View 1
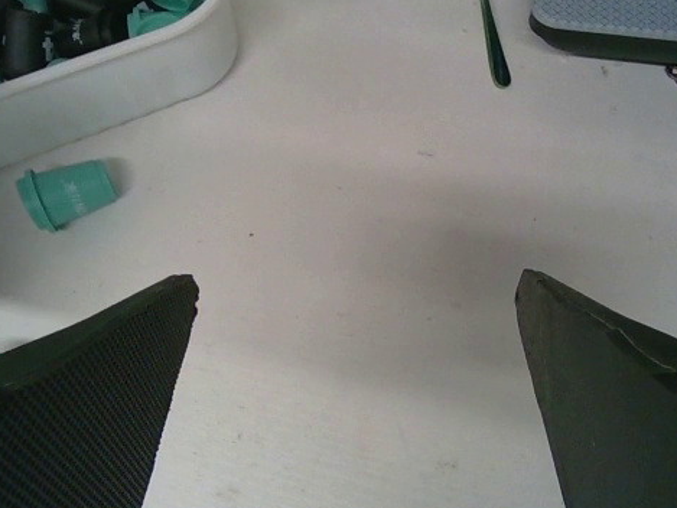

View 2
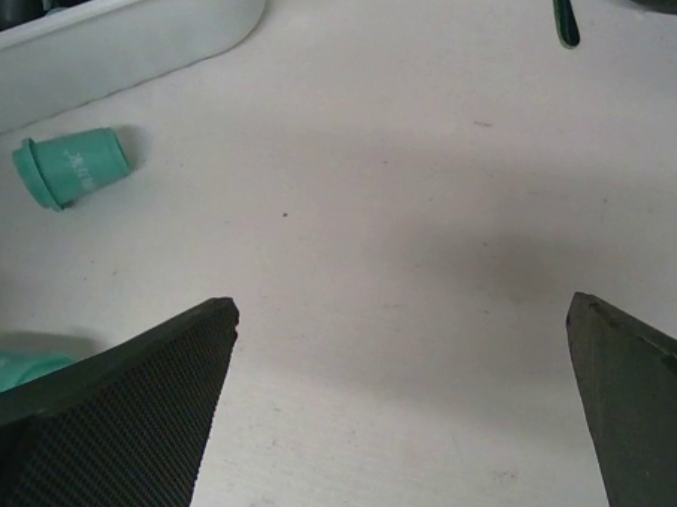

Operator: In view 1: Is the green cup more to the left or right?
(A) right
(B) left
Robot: B
